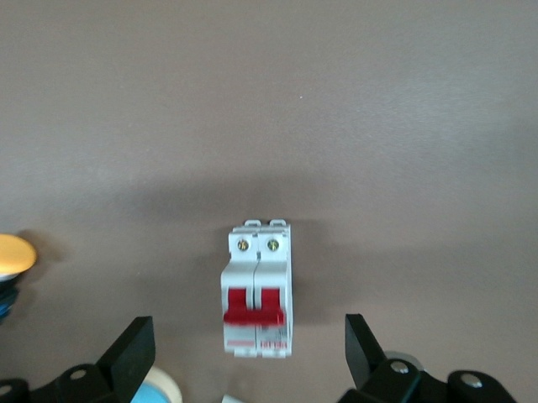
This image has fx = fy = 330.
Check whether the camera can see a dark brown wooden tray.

no

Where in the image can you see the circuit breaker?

x=258, y=298

